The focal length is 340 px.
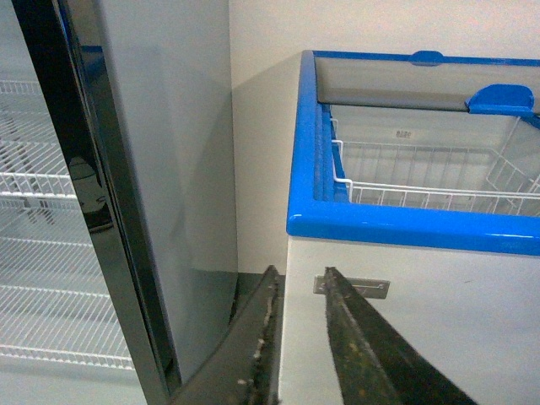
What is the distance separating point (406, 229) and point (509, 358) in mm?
221

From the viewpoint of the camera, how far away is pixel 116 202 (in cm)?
30.4

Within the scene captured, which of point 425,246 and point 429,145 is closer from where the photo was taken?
point 425,246

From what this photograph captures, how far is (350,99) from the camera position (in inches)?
18.66

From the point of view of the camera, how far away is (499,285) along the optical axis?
0.305 metres

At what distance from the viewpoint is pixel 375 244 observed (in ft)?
0.947

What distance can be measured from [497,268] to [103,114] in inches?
14.04

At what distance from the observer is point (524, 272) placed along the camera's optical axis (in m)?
0.295

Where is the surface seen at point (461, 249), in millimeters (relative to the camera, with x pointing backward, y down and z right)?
(-282, 36, 162)

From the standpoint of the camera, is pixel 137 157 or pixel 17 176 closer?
pixel 137 157

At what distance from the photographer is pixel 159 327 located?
0.434 metres

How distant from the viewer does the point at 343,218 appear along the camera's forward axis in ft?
0.914

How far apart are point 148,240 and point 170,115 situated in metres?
0.153

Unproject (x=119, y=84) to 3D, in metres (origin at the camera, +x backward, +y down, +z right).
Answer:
(-0.274, -0.100, -0.123)

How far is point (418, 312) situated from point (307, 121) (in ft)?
0.800

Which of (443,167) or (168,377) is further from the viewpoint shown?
(443,167)

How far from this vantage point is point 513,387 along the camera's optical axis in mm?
386

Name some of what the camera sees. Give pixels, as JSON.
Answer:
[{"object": "tall grey glass-door cabinet", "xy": [159, 169]}]
